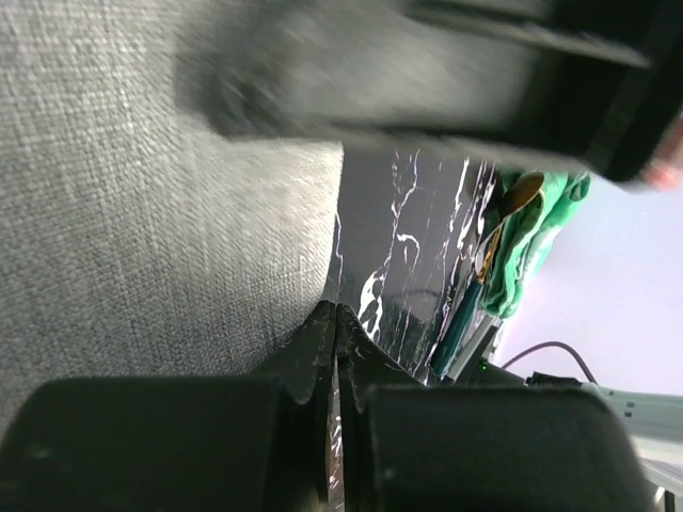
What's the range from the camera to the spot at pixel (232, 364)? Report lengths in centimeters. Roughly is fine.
11 centimeters.
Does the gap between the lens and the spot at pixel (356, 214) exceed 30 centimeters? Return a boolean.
False
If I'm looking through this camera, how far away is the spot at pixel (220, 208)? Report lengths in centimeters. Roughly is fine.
9 centimeters.
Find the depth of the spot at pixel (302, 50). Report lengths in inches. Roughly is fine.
3 inches.
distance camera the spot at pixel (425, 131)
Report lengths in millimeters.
83 millimeters.
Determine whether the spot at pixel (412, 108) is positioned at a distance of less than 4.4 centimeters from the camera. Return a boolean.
False
